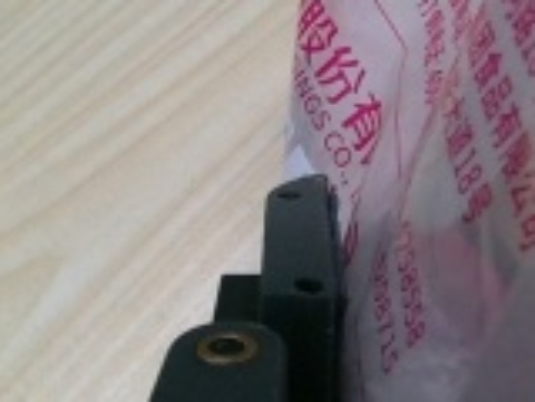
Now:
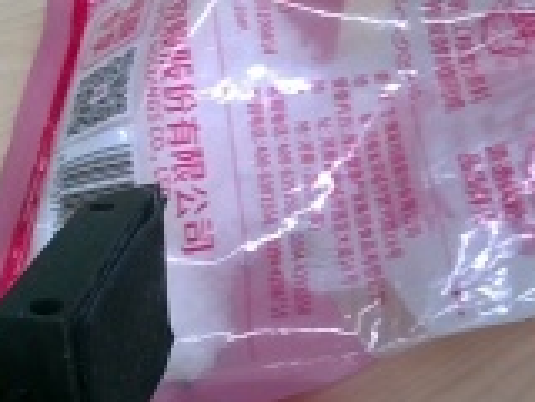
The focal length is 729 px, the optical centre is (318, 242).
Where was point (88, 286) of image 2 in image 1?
on the gripper
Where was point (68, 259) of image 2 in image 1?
on the gripper
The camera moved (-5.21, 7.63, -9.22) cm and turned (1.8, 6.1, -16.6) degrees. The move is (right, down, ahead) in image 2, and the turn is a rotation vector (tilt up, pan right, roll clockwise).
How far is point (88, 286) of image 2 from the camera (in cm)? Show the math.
In image 1: it moves with the camera, so can't triangulate
Depth by eye: about 7.6 cm
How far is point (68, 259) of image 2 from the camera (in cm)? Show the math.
In image 1: it moves with the camera, so can't triangulate
Depth by eye: about 8.2 cm
